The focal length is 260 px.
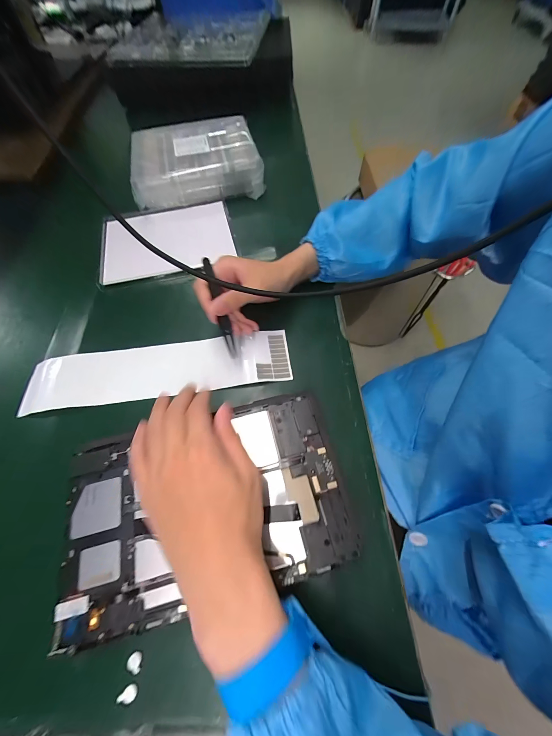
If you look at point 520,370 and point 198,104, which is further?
point 198,104

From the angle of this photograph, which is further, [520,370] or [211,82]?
[211,82]

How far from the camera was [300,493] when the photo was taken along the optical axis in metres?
0.29

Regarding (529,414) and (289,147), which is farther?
(289,147)

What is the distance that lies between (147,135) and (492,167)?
21.79 inches

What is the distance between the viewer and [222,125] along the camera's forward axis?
1.644 ft

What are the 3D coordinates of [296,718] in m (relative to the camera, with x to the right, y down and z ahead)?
(0.010, 0.171, 0.129)

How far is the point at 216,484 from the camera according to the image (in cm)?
18.1

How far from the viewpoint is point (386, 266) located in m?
0.36

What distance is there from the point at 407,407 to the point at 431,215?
0.845ft

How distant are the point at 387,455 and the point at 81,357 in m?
0.44

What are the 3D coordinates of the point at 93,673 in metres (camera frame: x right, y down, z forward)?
(-0.143, 0.239, 0.207)

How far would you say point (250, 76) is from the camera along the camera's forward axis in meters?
0.57

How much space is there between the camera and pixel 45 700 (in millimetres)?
200

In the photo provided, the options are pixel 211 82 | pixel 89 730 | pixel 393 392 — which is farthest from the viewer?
pixel 211 82

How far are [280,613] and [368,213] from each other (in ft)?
1.33

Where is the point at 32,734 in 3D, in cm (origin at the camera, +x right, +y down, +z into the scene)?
(-17.3, 26.0, 18.7)

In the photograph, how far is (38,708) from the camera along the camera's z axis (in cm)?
19.7

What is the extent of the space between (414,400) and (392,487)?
12.9 cm

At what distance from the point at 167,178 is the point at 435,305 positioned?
3.293 feet

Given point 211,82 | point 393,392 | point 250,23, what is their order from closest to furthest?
point 393,392 < point 211,82 < point 250,23

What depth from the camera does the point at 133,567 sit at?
0.21 metres

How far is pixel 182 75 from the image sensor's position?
0.58 meters
